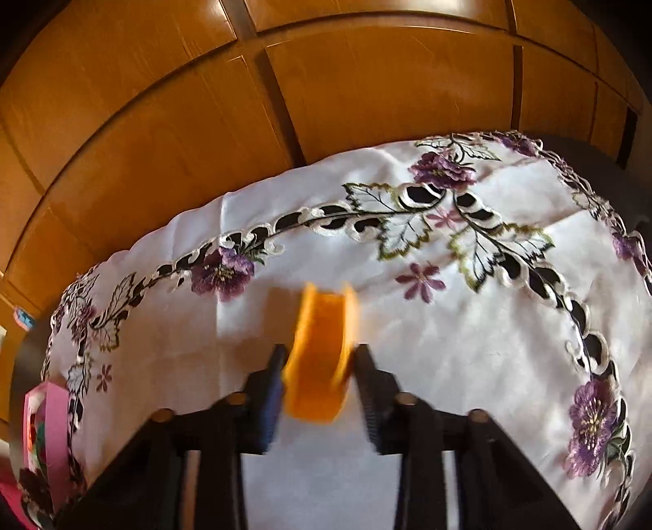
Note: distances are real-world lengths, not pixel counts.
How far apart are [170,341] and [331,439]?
0.427ft

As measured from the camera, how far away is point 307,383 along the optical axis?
0.10 meters

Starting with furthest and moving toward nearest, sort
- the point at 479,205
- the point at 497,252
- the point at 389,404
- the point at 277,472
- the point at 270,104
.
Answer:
the point at 270,104
the point at 479,205
the point at 497,252
the point at 277,472
the point at 389,404

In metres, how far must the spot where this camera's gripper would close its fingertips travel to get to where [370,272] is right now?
0.06

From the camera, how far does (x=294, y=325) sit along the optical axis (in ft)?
0.47

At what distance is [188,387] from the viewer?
13.2cm

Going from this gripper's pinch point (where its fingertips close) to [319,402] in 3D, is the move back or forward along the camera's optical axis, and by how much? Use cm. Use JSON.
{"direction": "back", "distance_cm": 2.7}

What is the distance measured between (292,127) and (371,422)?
12.02 inches

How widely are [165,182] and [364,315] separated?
1.008 ft

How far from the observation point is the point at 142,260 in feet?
0.75

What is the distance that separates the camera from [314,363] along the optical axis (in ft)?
0.35

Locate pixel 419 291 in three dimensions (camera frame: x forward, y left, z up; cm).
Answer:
(13.7, -5.7, -0.4)

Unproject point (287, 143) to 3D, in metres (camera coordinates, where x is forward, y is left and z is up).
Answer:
(0.276, 0.040, 0.176)

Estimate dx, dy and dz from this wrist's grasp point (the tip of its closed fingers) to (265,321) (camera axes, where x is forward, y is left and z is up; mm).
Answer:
(20, 35, 14)

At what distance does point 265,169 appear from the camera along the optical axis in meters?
0.30

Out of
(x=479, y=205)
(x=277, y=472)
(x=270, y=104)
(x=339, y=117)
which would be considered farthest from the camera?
(x=339, y=117)

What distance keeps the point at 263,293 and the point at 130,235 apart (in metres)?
0.31

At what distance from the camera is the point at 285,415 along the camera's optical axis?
11.5 cm

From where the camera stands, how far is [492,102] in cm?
23.7

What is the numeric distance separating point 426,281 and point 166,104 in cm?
32.0

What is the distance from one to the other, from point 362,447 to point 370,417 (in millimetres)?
37

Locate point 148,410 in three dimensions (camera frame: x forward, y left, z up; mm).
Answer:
(125, 118, -86)

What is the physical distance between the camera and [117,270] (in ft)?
0.78

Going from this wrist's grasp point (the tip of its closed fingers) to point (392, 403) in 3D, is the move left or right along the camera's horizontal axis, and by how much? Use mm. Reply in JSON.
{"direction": "right", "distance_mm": 23}

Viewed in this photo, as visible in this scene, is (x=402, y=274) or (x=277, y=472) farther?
(x=402, y=274)

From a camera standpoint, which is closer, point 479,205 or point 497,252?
point 497,252

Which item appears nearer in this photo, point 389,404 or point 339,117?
point 389,404
